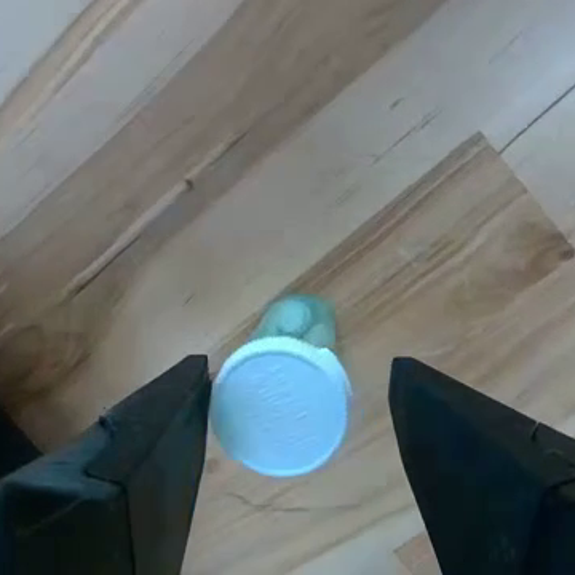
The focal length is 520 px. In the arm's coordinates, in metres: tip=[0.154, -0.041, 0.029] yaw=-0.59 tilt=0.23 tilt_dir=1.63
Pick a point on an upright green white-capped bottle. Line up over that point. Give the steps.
Upright green white-capped bottle: at (283, 398)
Spot straight below the gripper: (309, 381)
Gap right in the image ≈ -0.005 m
Gap up in the image ≈ 0.002 m
Image right, in the arm's axes = (cos(yaw), sin(yaw)) = (cos(-0.59), sin(-0.59)) = (0.831, -0.556)
Image up, in the arm's axes = (-sin(yaw), cos(yaw)) = (0.556, 0.831)
Move = gap right × image right + gap up × image up = -0.005 × (0.831, -0.556) + 0.002 × (0.556, 0.831) = (-0.003, 0.004) m
New position = tip + move = (0.154, -0.041) + (-0.003, 0.004) = (0.151, -0.037) m
Length of the move = √((-0.003)² + 0.004²) = 0.005 m
Lined up before moving (within 0.02 m)? 0.005 < 0.02, so yes
